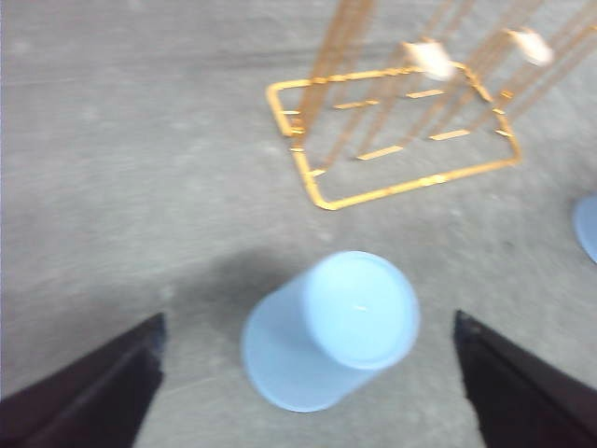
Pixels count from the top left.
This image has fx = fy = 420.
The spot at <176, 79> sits three hundred sixty-five millimetres from the camera.
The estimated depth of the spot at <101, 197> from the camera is three hundred four millimetres.
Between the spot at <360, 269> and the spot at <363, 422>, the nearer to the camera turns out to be the spot at <360, 269>.
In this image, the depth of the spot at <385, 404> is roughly two hundred ninety-four millimetres.
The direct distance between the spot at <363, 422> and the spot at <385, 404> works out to twenty millimetres.
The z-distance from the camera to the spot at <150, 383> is one hundred two millimetres.
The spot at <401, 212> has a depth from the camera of three hundred sixty-seven millimetres.
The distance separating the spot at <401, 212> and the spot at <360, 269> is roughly one hundred seventy millimetres.
